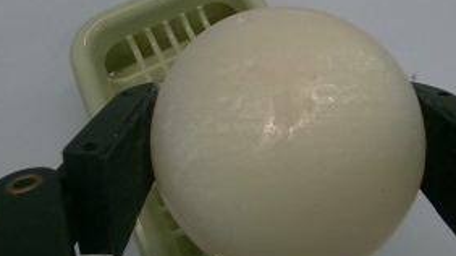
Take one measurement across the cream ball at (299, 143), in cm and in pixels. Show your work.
True size ≈ 6.2 cm
Opposite edges: (151, 143), (424, 143)
Size in the image = 424 − 151 = 273 px
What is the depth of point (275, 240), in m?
0.070
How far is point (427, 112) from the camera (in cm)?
8.4
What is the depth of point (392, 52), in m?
0.181
